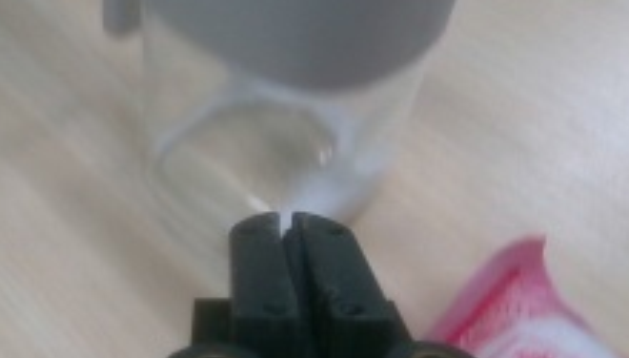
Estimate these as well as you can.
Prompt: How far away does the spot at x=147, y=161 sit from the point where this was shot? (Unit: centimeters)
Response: 20.7 centimeters, roughly.

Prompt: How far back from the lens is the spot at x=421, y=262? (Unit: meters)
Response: 0.210 meters from the camera.

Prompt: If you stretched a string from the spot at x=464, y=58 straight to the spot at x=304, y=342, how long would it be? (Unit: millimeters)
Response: ~240 millimeters

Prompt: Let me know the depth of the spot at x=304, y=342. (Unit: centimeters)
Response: It's roughly 8.0 centimeters from the lens.

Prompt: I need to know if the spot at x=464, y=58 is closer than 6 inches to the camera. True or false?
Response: False

